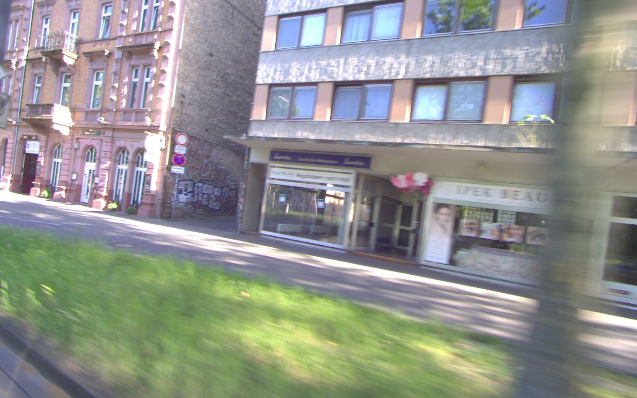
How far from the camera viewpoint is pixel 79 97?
20359 millimetres

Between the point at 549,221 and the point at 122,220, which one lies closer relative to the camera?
the point at 549,221

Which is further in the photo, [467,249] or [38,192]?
[38,192]

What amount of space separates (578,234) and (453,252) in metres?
13.1

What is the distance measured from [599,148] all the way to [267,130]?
1362 centimetres

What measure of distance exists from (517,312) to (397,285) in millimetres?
2582

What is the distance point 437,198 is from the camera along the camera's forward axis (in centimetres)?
1152

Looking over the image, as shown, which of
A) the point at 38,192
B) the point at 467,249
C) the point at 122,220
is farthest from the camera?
the point at 38,192

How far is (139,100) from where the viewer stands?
18.1 m

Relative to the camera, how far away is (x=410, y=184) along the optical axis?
1187cm

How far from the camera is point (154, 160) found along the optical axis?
54.6 feet

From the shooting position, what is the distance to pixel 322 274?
29.0 feet

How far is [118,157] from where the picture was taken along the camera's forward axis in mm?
18846

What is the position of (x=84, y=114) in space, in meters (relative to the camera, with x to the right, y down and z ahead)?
(-13.17, -4.56, 19.92)

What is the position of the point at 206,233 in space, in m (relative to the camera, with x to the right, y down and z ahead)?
(-4.48, 1.33, 14.01)

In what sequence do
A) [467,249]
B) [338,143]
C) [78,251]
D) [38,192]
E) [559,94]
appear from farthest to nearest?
[38,192] → [467,249] → [338,143] → [78,251] → [559,94]

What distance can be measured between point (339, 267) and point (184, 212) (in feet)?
36.4

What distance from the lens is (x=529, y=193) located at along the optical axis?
34.4ft

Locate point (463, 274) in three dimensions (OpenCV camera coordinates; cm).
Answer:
(453, 226, 1108)

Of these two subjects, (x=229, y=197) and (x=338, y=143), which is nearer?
(x=338, y=143)

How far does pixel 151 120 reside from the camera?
17.5 m

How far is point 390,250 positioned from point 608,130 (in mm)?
14144

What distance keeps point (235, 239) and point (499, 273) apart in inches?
355
